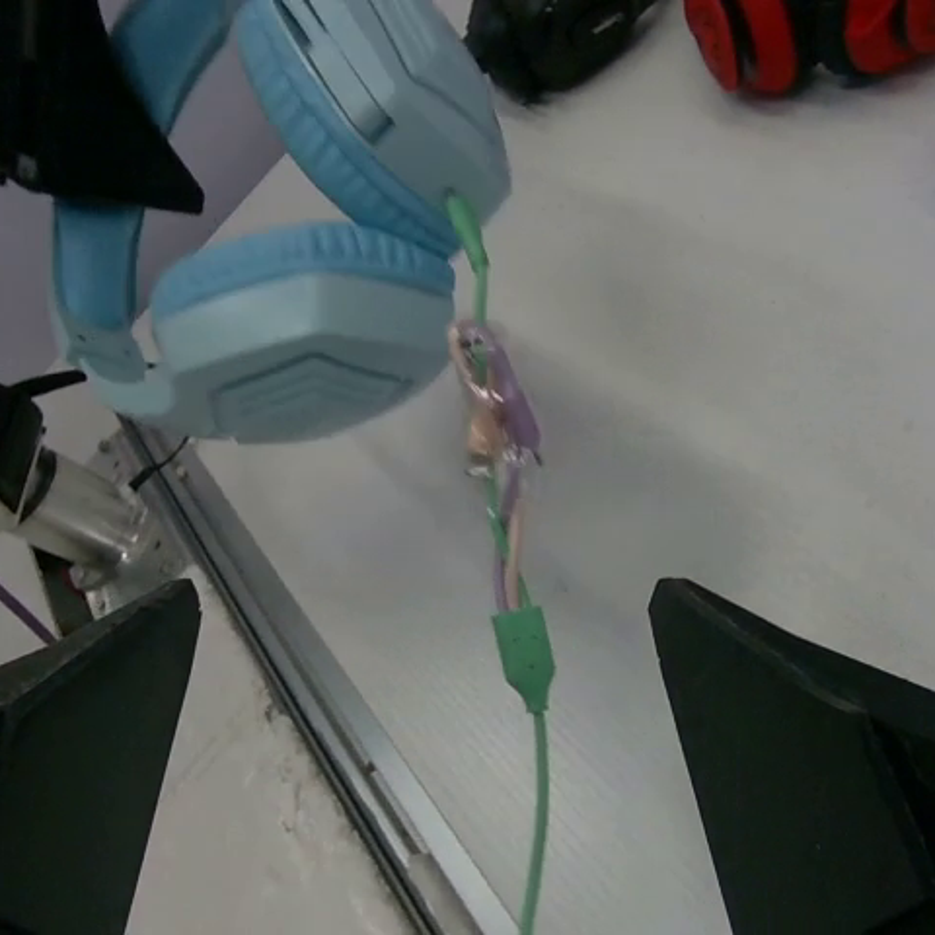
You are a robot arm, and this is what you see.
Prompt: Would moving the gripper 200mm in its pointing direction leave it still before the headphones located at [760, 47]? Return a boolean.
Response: true

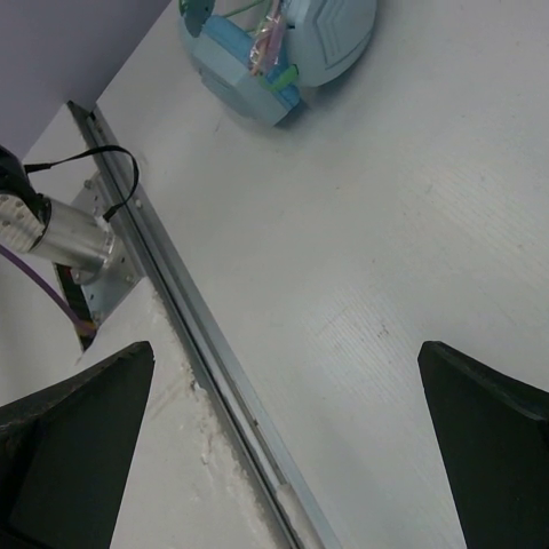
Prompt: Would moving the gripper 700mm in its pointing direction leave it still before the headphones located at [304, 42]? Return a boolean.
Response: false

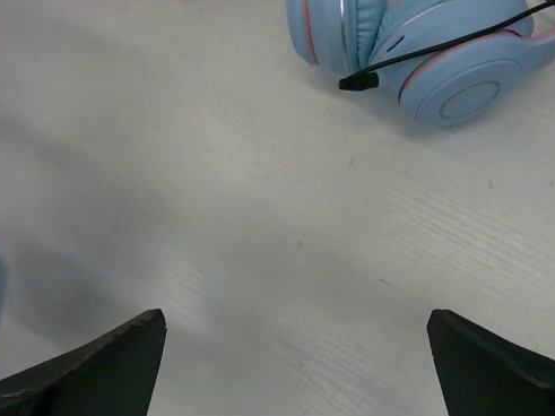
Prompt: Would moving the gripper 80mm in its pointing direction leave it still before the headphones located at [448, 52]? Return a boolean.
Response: true

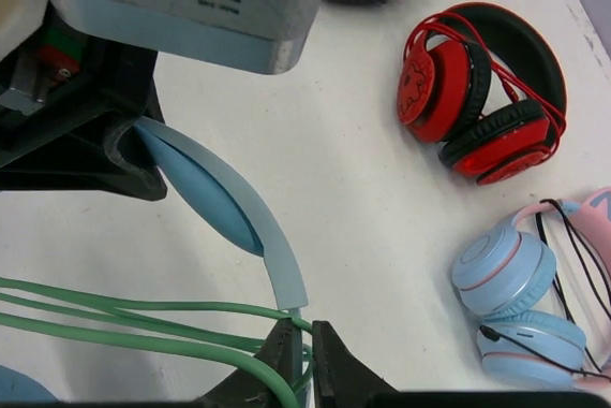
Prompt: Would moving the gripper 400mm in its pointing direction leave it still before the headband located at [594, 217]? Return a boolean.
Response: false

